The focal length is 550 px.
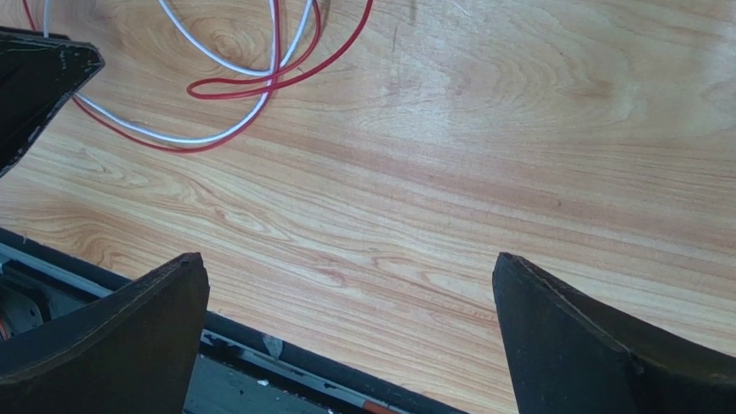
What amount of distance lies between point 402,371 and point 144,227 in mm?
178

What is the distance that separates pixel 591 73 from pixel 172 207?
0.230 meters

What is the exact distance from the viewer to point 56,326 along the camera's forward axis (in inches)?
3.61

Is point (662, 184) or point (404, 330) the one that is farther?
point (404, 330)

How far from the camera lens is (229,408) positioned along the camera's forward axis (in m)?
0.370

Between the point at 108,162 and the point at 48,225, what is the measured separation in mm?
102

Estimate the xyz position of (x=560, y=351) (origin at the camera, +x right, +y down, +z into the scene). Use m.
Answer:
(0.035, 0.026, 0.101)

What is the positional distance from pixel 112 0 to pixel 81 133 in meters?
0.092

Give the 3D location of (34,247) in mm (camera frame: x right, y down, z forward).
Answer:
(-256, 31, 410)

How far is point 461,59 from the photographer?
20.4 centimetres

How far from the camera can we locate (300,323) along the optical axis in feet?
1.007

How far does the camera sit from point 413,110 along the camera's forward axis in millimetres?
222

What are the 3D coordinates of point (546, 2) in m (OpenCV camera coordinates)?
(0.060, -0.068, 0.184)

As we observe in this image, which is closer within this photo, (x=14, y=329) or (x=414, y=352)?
(x=414, y=352)

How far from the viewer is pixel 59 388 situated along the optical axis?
0.075 m

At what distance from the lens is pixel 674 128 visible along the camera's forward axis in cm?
18.4

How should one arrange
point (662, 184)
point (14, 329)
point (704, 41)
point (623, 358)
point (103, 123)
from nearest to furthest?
point (623, 358), point (704, 41), point (662, 184), point (103, 123), point (14, 329)

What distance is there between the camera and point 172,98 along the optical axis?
0.906ft

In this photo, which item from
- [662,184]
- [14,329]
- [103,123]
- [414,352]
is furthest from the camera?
[14,329]

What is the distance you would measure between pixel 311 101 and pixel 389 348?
132 millimetres

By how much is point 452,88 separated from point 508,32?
0.096 feet

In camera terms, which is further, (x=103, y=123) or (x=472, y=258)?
(x=103, y=123)

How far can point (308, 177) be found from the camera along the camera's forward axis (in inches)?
10.20
